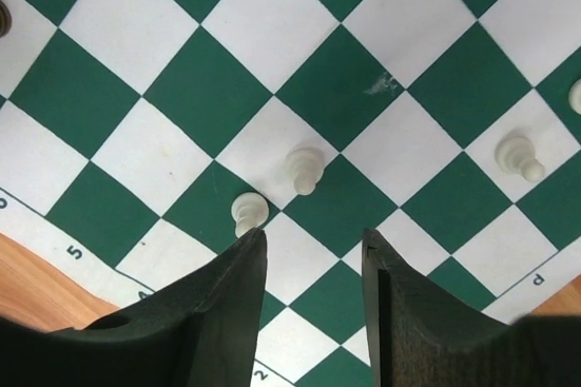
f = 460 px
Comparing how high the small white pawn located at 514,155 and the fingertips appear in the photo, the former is higher.
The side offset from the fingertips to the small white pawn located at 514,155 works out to 3 in right.
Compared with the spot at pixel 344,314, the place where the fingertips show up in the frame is higher.
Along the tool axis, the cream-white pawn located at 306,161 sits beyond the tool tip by 2 in.
